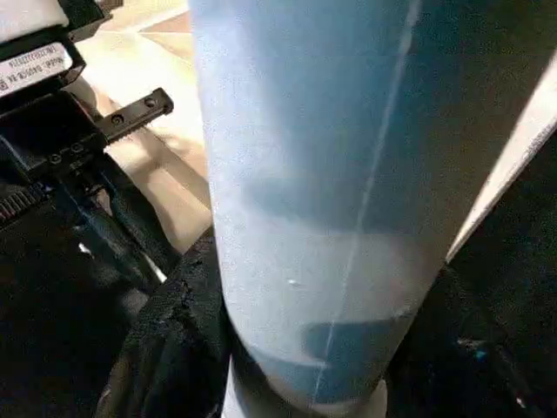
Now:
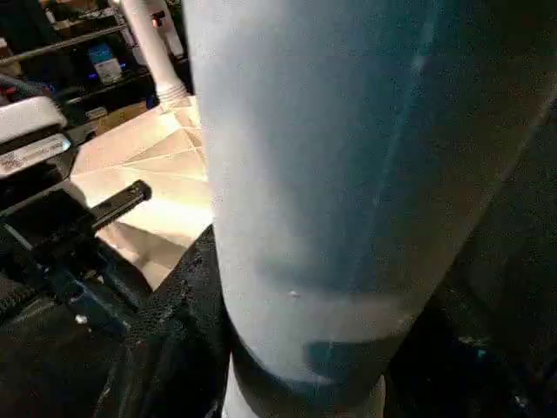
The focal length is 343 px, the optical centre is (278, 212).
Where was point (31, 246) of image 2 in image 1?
[29, 167]
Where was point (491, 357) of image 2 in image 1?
on the gripper
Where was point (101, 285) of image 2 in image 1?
[108, 217]
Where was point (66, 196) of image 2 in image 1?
[72, 106]
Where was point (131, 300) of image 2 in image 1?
[138, 240]
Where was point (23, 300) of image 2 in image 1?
[23, 208]
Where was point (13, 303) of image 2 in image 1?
[12, 208]
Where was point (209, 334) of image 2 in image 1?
on the gripper
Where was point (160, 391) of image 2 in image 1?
on the gripper
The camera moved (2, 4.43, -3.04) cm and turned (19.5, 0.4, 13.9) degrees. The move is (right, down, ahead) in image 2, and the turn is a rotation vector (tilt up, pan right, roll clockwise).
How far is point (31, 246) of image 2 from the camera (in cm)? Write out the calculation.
In image 1: (29, 167)
Lens distortion: small
Without the rotation = (29, 167) rotated by (-19.5, -0.4, -13.9) degrees = (25, 350)
Shift in y = 350 − 246 = 104 px
Pixels from centre = 350 − 212 = 138 px
Depth = (focal length × move down − pixels from centre × move ahead) / shift = (343 × 4.43 − 138 × (-3.04)) / 104 = (1519.49 − (-419.52)) / 104 = 1939.01 / 104 = 18.6 cm
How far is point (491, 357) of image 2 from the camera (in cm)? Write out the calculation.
In image 1: it moves with the camera, so can't triangulate
Depth by eye ≈ 6.0 cm
